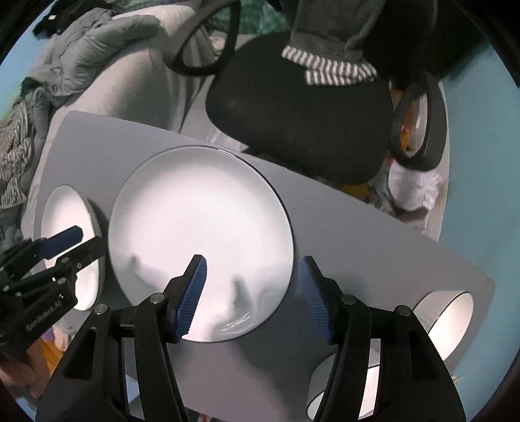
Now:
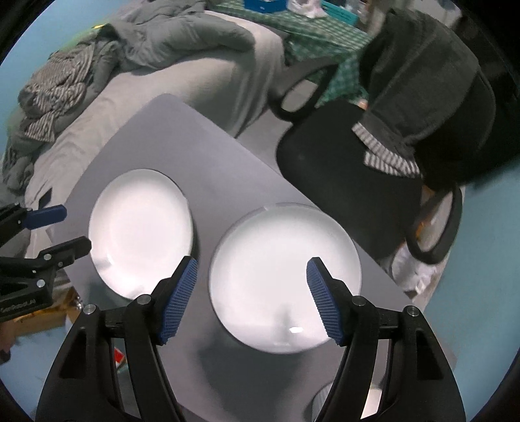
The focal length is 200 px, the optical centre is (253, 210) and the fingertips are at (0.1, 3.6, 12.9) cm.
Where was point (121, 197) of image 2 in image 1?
[57, 219]
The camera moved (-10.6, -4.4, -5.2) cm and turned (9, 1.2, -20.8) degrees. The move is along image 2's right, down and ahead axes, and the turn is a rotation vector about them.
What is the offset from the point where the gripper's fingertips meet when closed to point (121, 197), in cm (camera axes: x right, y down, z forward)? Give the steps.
Match in image 1: (57, 219)
Lens distortion: too large to triangulate
Depth by eye ≈ 24.5 cm
Right of the camera ≈ -19.2 cm
Down from the camera ≈ -1.8 cm
Offset = (right, down, depth) − fingertips = (-19.2, -1.8, 24.5) − (0.1, 3.6, 12.9) = (-19.3, -5.4, 11.6) cm
Is that point where the fingertips would close? no
